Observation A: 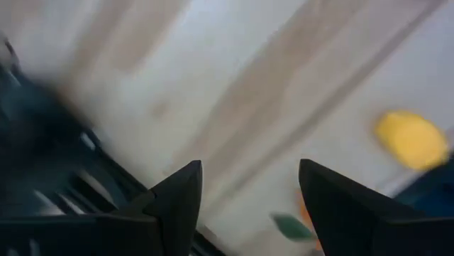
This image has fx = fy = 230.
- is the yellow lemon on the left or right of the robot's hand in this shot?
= right
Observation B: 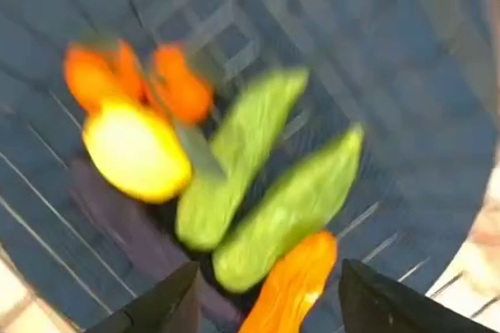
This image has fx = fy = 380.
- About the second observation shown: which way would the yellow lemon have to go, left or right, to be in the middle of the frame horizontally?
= right
